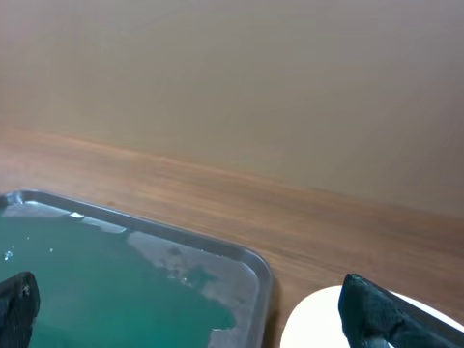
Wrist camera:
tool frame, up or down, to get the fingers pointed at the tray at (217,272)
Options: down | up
down
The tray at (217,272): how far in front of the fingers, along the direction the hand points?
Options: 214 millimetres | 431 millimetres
214 millimetres
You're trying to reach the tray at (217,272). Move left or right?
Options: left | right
right
